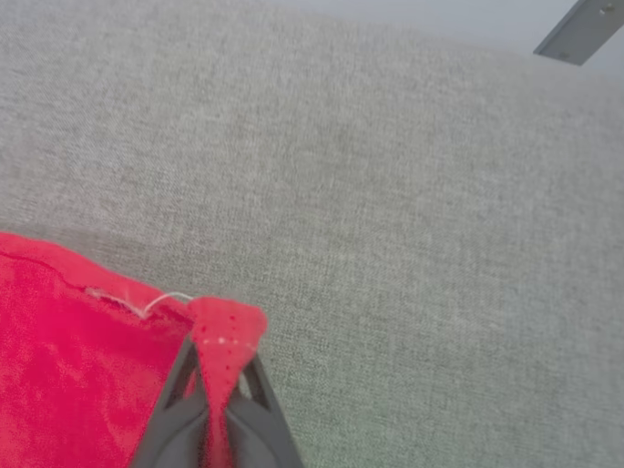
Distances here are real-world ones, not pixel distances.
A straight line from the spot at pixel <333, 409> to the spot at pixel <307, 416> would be 1.0 centimetres long.
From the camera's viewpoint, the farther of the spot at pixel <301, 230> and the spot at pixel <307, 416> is the spot at pixel <301, 230>.
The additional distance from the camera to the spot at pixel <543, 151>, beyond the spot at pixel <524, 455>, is 5.9 centimetres.
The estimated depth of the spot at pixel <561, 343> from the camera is 19.4 centimetres.
